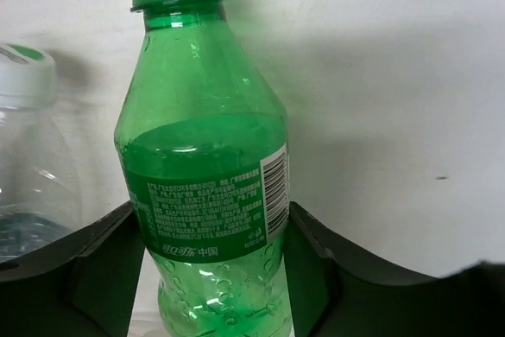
**Should a planner that only sees the right half of the picture be able to grasp the white cap seen at <7, 75>?**
no

**Taking the white cap seen at <7, 75> as zero, is the gripper's sideways error toward the camera's left or right?**
right

